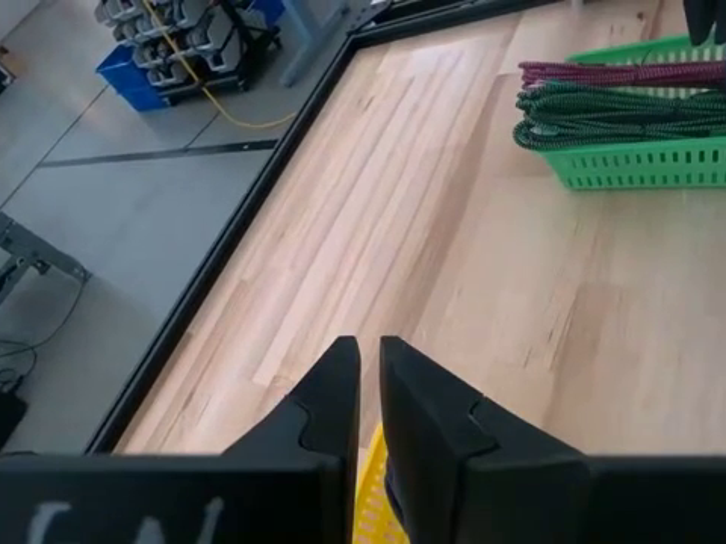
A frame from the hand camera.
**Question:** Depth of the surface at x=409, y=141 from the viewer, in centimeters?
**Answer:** About 55 cm

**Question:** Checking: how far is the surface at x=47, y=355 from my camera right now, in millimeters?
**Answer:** About 2310 mm

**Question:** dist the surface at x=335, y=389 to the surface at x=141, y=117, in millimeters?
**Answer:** About 4129 mm

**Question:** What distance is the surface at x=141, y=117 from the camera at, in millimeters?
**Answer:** About 3641 mm

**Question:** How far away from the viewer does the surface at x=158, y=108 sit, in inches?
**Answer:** About 141 in

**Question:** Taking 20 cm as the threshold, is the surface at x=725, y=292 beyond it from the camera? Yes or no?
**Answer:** Yes

